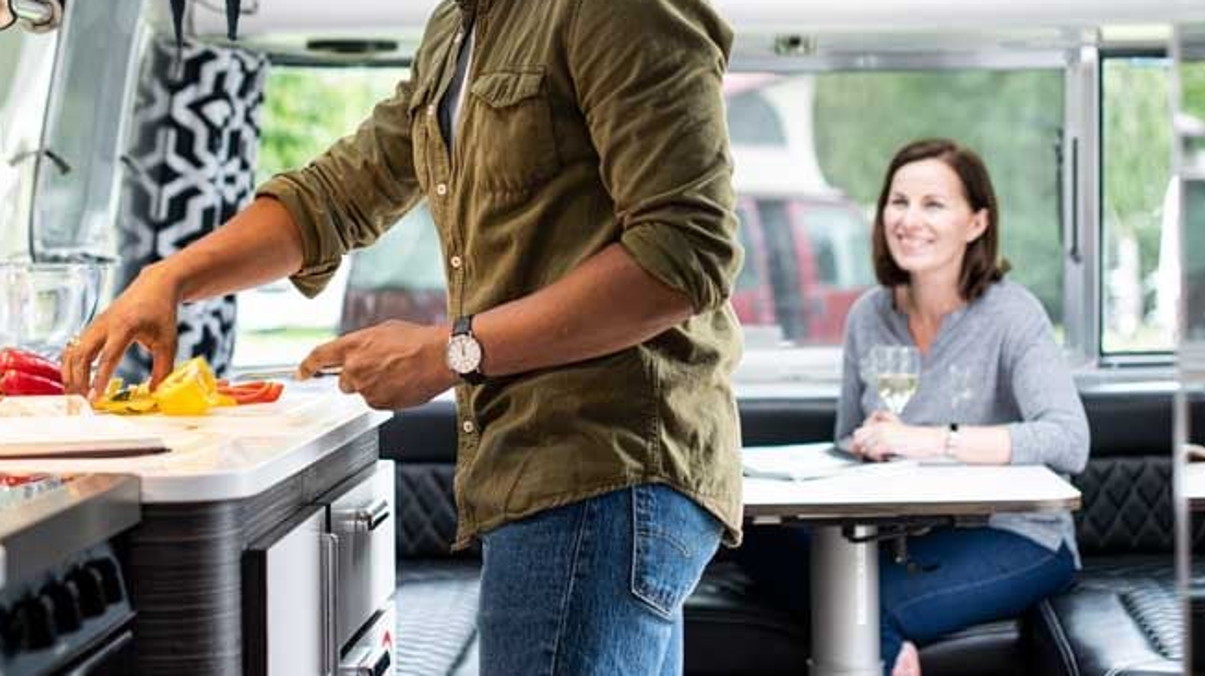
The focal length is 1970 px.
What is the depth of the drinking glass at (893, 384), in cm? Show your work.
Edge pixels: (895, 344), (894, 416)
Physical size ~ 15.4 cm
Size in the image = sqrt((895 - 894)**2 + (416 - 344)**2) = 72 px
Depth = focal length * physical size / size in the image = 1970 * 15.4 / 72 = 421.4 cm
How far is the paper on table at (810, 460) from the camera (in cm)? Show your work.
Edge pixels: (743, 471), (863, 464)
Physical size ~ 25.3 cm
Size in the image = sqrt((863 - 743)**2 + (471 - 464)**2) = 120 px
Depth = focal length * physical size / size in the image = 1970 * 25.3 / 120 = 415.3 cm
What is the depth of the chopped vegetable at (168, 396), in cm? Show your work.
Edge pixels: (96, 410), (214, 371)
Physical size ~ 18.2 cm
Size in the image = sqrt((214 - 96)**2 + (410 - 371)**2) = 124 px
Depth = focal length * physical size / size in the image = 1970 * 18.2 / 124 = 289.1 cm
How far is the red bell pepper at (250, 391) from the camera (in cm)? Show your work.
Edge pixels: (219, 393), (284, 389)
Physical size ~ 10.2 cm
Size in the image = sqrt((284 - 219)**2 + (393 - 389)**2) = 65 px
Depth = focal length * physical size / size in the image = 1970 * 10.2 / 65 = 309.1 cm
